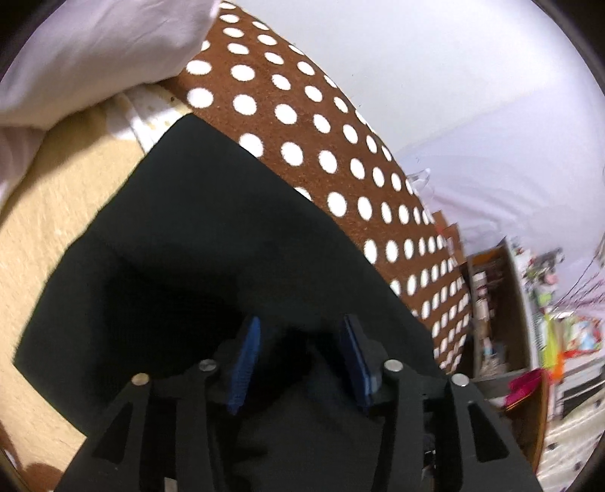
camera depth of the pants at (212,242) = 14 cm
depth of the spot at pixel (158,343) = 11 cm
the spot at pixel (296,70) distance from viewpoint = 21 cm
